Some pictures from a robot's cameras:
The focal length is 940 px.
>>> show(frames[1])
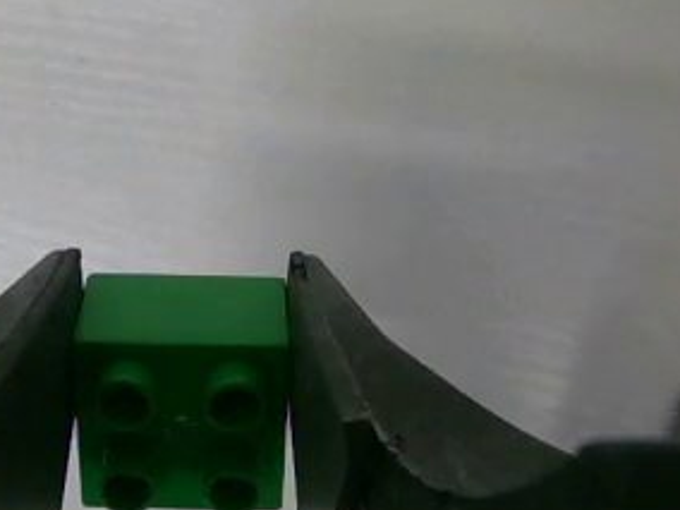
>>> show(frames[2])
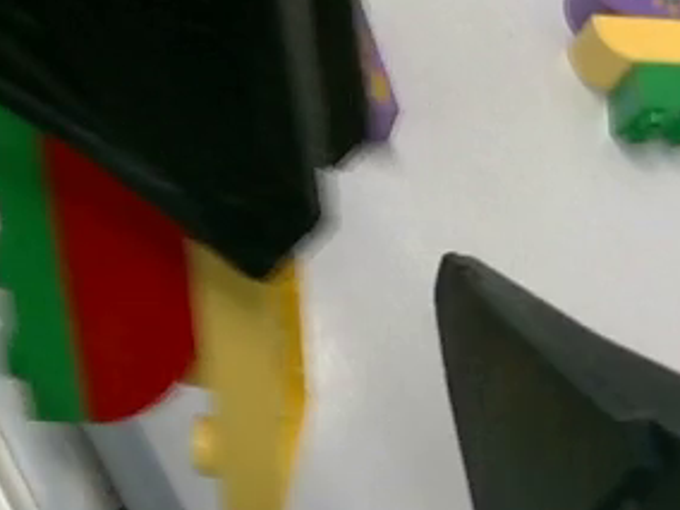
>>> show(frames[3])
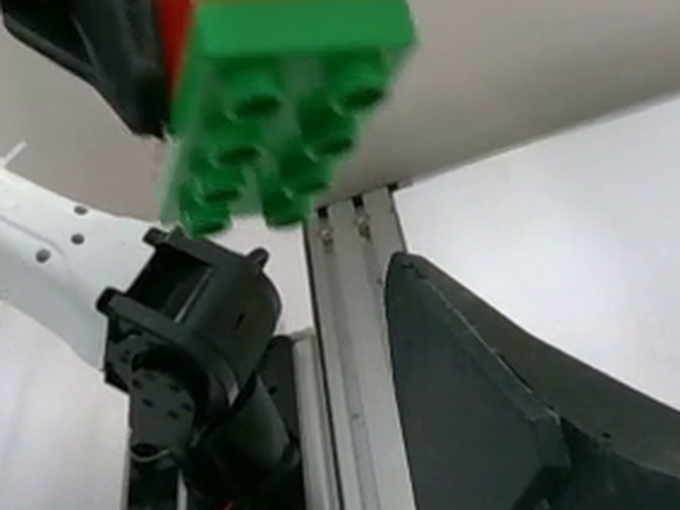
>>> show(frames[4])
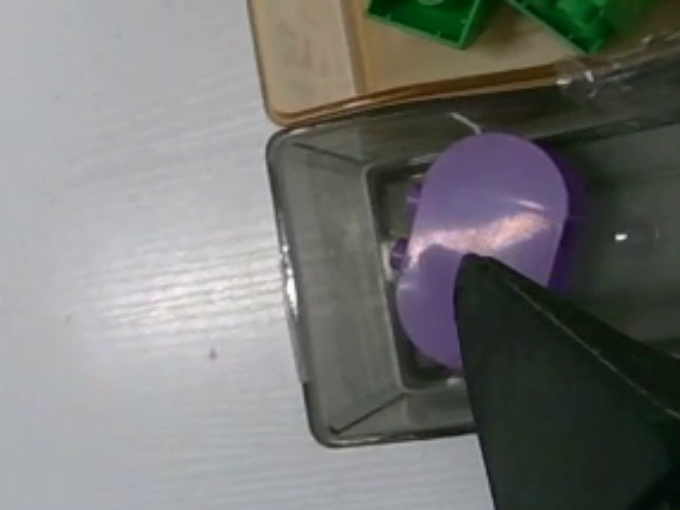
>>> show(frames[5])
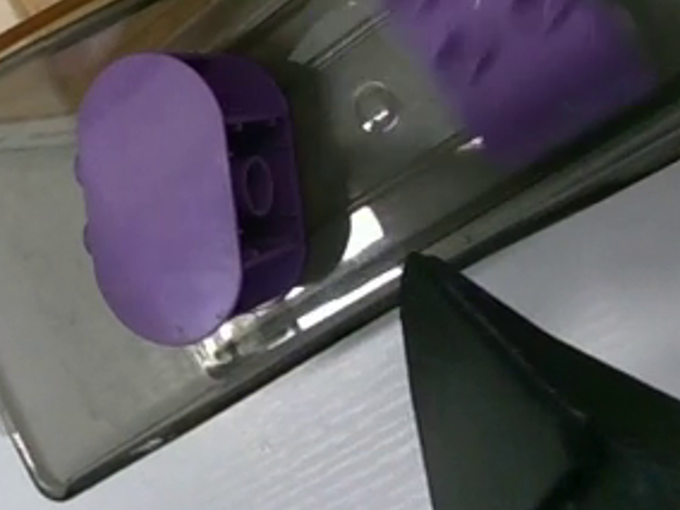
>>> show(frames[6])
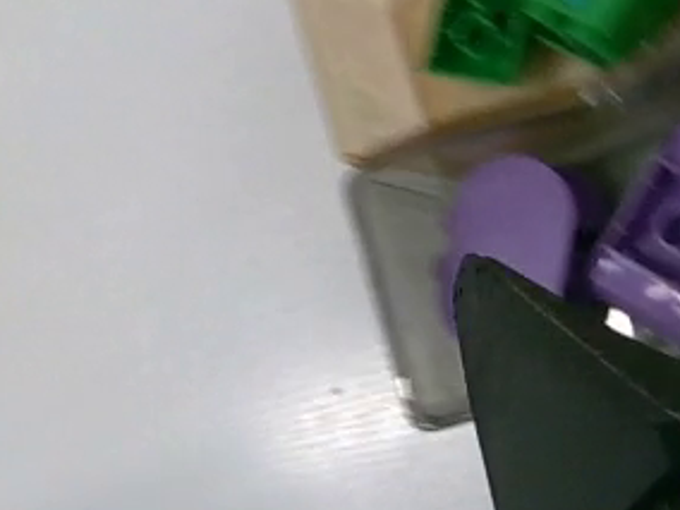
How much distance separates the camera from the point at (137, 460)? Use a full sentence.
The point at (137, 460) appears at a camera distance of 0.413 metres.
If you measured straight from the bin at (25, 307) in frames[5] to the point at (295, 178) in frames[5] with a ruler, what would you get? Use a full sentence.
Going straight from the bin at (25, 307) in frames[5] to the point at (295, 178) in frames[5] covers 0.065 metres.
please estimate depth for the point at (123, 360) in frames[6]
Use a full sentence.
The camera depth at the point at (123, 360) in frames[6] is 0.419 metres.
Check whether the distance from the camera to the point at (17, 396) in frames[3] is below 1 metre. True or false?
true
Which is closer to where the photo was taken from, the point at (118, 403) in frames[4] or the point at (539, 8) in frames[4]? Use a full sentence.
Comparing the point at (118, 403) in frames[4] and the point at (539, 8) in frames[4], the smaller distance from the camera belongs to the point at (539, 8) in frames[4].
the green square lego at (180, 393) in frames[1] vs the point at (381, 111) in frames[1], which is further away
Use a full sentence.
Comparing the point at (381, 111) in frames[1] and the green square lego at (180, 393) in frames[1], the more distant object is the point at (381, 111) in frames[1].
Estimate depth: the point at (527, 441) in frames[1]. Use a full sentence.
The camera depth at the point at (527, 441) in frames[1] is 0.081 metres.
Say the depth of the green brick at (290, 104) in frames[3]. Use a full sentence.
The range from the camera to the green brick at (290, 104) in frames[3] is 0.142 metres.
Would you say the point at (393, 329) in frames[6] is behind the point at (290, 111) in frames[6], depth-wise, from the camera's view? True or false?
false
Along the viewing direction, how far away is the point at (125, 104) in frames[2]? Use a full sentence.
The point at (125, 104) in frames[2] has a depth from the camera of 0.105 metres.
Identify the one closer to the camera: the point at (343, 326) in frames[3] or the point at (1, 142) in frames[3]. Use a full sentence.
Of the two, the point at (343, 326) in frames[3] and the point at (1, 142) in frames[3], the one nearest the camera is the point at (343, 326) in frames[3].
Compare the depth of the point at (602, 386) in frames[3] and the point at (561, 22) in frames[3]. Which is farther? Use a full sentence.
Depth comparison of the point at (602, 386) in frames[3] and the point at (561, 22) in frames[3]: the farther is the point at (561, 22) in frames[3].
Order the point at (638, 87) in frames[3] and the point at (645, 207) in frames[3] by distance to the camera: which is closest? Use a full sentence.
In the comparison between the point at (638, 87) in frames[3] and the point at (645, 207) in frames[3], the closer to the camera is the point at (645, 207) in frames[3].
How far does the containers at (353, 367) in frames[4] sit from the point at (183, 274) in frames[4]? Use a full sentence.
The straight-line distance between the point at (183, 274) in frames[4] and the containers at (353, 367) in frames[4] is 0.091 metres.
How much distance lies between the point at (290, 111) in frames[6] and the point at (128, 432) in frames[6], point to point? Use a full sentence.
The point at (290, 111) in frames[6] and the point at (128, 432) in frames[6] sit about 0.159 metres from each other.
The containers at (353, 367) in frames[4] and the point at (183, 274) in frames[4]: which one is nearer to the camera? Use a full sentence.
Of the containers at (353, 367) in frames[4] and the point at (183, 274) in frames[4], the camera is closer to the containers at (353, 367) in frames[4].
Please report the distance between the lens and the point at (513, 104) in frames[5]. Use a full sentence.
The z-distance from the camera to the point at (513, 104) in frames[5] is 0.176 metres.
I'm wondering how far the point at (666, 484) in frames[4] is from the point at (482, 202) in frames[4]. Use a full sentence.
distance from the point at (482, 202) in frames[4] to the point at (666, 484) in frames[4] is roughly 0.168 metres
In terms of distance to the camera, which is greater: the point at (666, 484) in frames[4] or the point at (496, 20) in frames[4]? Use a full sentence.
Of the pair the point at (666, 484) in frames[4] and the point at (496, 20) in frames[4], the one farther out is the point at (496, 20) in frames[4].
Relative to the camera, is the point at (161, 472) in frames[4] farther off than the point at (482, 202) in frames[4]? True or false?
true
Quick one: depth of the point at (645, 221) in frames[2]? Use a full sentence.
The point at (645, 221) in frames[2] lies at roughly 0.391 metres from the camera.
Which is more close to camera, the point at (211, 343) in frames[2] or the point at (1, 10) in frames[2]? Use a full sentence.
Looking at the point at (211, 343) in frames[2] and the point at (1, 10) in frames[2], the camera sits closer to the point at (1, 10) in frames[2].
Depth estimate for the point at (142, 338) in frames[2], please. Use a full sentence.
In camera coordinates, the point at (142, 338) in frames[2] has a depth of 0.127 metres.
